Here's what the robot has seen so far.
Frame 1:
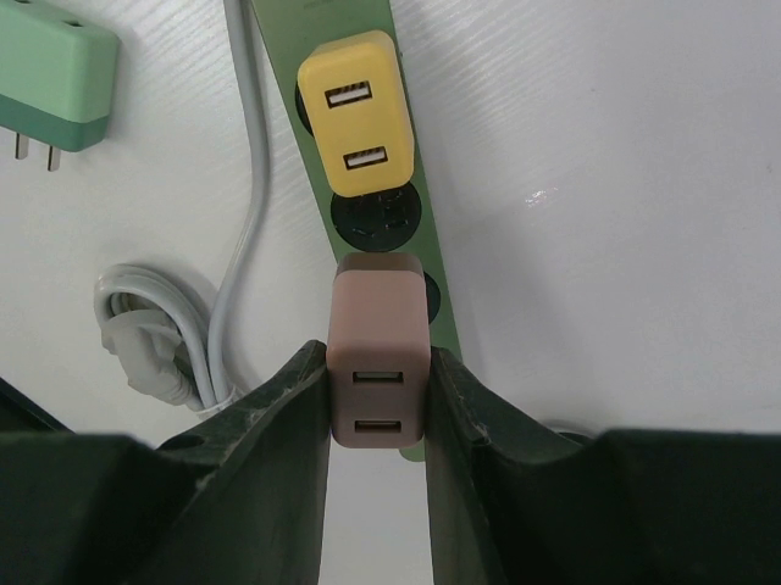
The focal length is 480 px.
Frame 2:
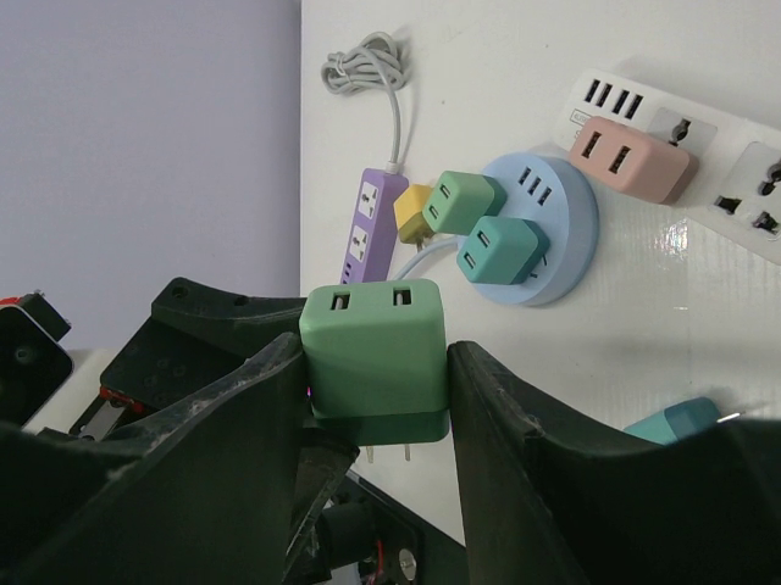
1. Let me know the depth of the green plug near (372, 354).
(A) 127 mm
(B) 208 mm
A
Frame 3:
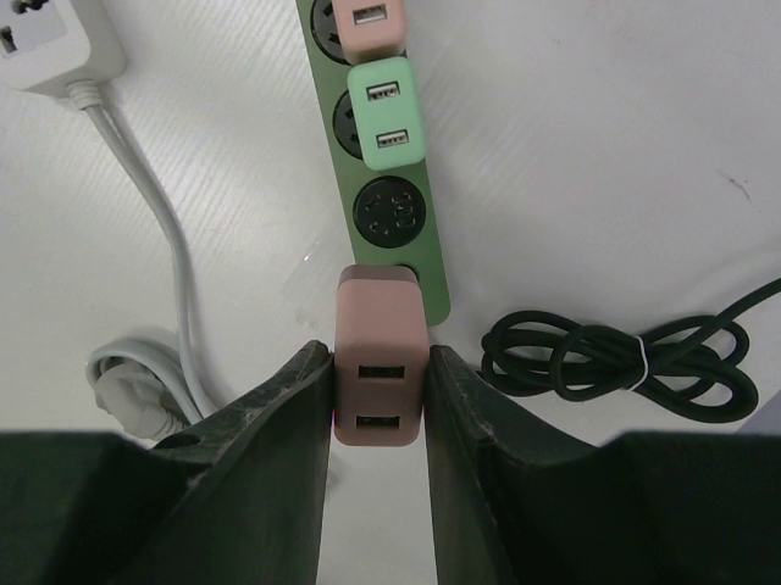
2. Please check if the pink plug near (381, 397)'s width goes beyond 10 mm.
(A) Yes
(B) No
A
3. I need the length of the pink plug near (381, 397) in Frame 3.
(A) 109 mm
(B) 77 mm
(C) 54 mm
C
